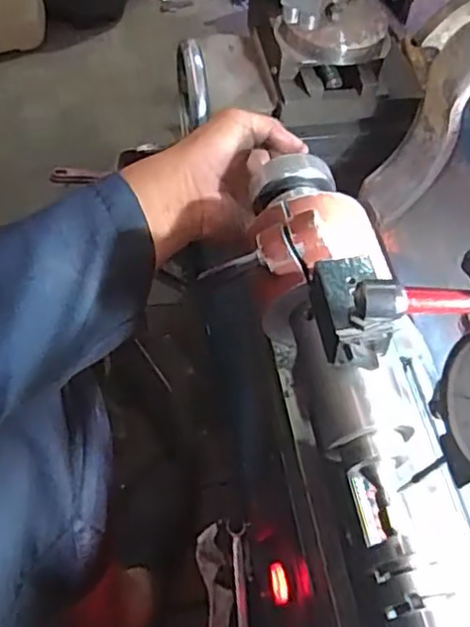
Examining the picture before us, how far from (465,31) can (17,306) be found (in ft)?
1.255

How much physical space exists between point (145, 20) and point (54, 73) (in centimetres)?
33.3

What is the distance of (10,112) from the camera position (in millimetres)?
1466

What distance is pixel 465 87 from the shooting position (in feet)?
1.500

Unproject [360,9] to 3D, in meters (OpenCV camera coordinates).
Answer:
(0.128, -0.312, 0.606)

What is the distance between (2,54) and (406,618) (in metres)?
1.671

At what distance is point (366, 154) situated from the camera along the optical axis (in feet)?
2.296

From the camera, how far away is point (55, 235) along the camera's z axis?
15.13 inches

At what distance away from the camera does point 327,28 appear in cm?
58.6

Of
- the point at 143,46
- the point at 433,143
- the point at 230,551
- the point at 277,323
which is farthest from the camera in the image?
the point at 143,46

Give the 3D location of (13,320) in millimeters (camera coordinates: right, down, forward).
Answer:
(-124, 2, 365)

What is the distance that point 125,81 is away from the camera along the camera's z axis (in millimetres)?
1557

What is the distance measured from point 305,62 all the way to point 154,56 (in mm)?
1103

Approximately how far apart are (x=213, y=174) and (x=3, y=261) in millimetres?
147

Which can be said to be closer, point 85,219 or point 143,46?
point 85,219

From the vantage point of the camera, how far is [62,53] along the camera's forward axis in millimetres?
1606

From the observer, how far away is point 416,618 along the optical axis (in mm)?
288

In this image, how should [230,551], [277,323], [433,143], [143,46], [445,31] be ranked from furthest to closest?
[143,46]
[230,551]
[433,143]
[445,31]
[277,323]

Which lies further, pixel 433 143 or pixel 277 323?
pixel 433 143

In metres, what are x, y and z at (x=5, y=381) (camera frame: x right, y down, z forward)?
(-0.128, 0.035, 0.370)

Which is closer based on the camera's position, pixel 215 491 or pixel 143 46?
pixel 215 491

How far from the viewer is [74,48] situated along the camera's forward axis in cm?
162.1

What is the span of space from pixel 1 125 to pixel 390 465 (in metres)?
1.384
